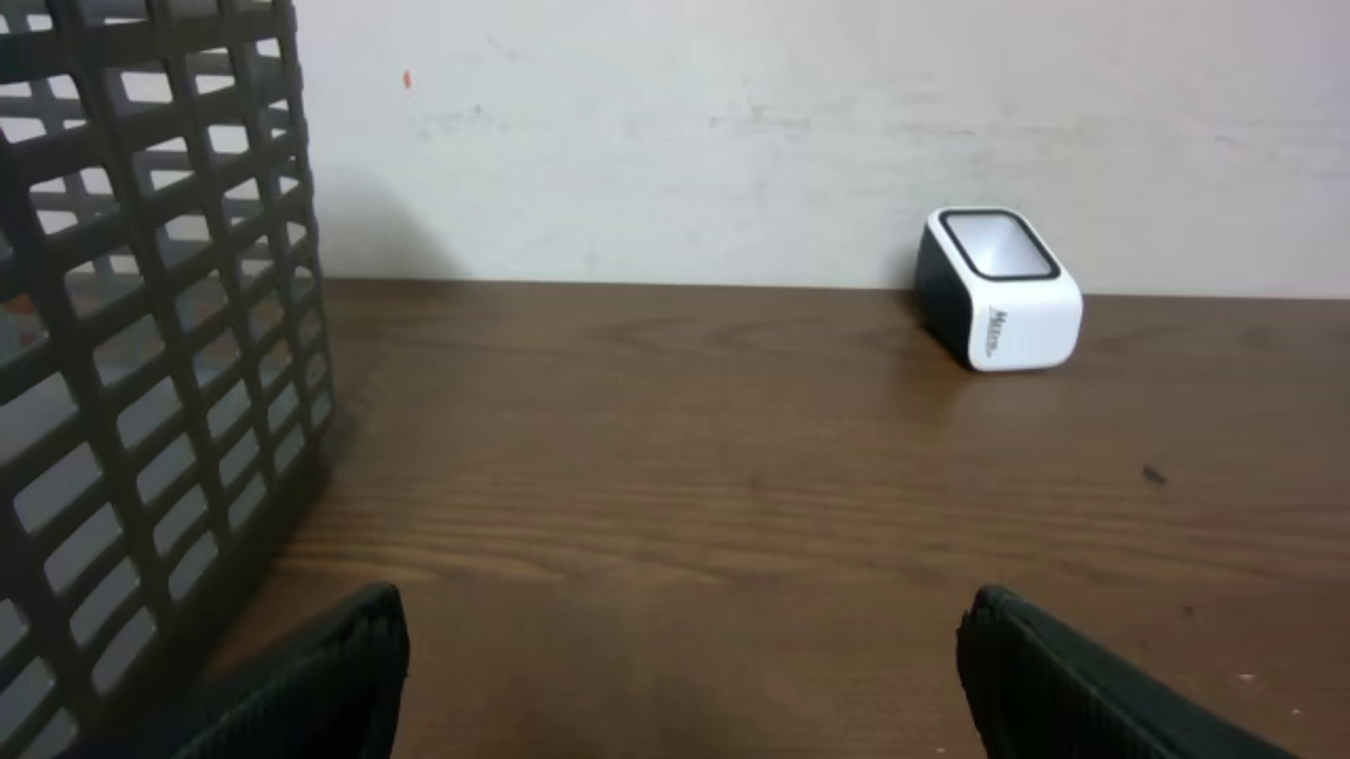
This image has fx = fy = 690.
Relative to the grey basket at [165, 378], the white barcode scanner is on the right in the image.
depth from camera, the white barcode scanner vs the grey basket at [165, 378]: farther
